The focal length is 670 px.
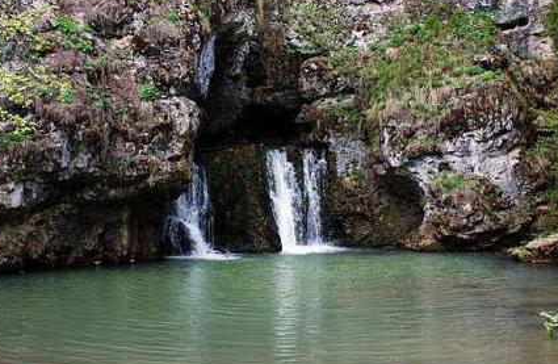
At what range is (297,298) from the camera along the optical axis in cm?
1427

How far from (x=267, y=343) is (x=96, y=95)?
480 inches

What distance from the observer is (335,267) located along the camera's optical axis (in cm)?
1960

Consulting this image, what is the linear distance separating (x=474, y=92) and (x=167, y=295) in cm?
1450

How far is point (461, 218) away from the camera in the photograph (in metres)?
23.4

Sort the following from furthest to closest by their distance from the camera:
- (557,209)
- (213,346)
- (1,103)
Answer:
(557,209) → (1,103) → (213,346)

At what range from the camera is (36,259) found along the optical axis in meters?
19.8

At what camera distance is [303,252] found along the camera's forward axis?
23.9 meters

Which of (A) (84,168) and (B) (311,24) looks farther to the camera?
(B) (311,24)

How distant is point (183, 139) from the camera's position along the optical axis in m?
21.3

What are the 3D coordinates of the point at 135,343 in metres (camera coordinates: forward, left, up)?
(10.33, 2.22, -2.49)

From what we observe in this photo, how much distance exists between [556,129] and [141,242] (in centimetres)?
1458

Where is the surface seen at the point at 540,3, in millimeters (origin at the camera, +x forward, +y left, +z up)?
(28516, -11040, 7570)

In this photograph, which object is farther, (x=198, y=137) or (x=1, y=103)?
(x=198, y=137)

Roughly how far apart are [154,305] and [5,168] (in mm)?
7216

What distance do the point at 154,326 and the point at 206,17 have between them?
14.1 meters

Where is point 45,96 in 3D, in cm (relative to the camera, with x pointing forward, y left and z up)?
(1875, 671, 245)

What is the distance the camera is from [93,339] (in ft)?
34.6

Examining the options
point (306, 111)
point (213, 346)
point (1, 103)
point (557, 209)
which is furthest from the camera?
point (306, 111)

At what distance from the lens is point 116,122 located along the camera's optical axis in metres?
20.2

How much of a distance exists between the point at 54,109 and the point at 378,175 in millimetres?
12557

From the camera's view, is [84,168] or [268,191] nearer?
[84,168]

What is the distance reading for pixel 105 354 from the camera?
968 cm
